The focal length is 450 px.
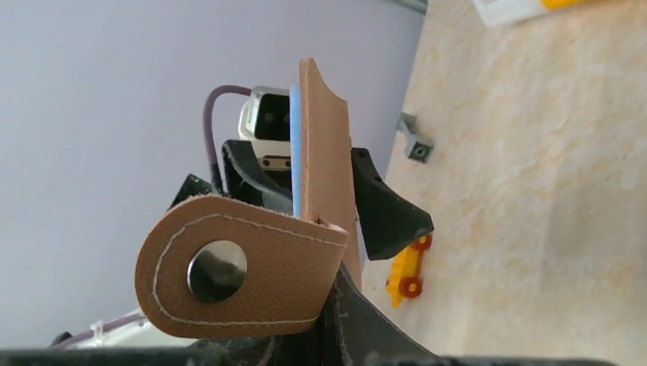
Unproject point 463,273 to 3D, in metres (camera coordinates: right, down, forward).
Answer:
(0.154, 0.101, 0.487)

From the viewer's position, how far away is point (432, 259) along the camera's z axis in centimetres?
56.8

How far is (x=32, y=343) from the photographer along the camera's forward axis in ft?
2.40

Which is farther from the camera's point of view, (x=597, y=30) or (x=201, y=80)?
(x=201, y=80)

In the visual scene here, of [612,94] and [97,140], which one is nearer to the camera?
[612,94]

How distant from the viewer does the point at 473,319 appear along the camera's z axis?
442 millimetres

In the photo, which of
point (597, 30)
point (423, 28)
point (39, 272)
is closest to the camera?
point (597, 30)

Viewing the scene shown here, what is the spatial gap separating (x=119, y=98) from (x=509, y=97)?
65.9 cm

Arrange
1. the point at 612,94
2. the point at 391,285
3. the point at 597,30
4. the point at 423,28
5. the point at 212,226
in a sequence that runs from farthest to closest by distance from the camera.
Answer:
the point at 423,28 > the point at 391,285 > the point at 597,30 > the point at 612,94 > the point at 212,226

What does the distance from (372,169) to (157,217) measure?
1.799ft

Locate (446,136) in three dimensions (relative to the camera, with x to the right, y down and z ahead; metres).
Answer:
(0.176, -0.066, 0.636)

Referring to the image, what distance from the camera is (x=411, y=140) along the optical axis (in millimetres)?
681

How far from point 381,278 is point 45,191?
593mm

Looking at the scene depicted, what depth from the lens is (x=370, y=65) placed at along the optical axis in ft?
3.05

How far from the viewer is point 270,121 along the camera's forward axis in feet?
1.25

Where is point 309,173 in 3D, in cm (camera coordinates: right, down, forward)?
(-0.4, -0.2, 11.6)

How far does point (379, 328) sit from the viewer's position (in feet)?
0.27

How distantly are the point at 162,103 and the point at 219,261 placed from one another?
0.82 m

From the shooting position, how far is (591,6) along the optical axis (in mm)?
414

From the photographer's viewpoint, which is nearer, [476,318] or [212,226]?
[212,226]

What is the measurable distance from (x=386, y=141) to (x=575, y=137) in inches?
21.35

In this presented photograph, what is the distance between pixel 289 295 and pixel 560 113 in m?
0.41

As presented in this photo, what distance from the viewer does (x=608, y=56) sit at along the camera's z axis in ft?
1.22
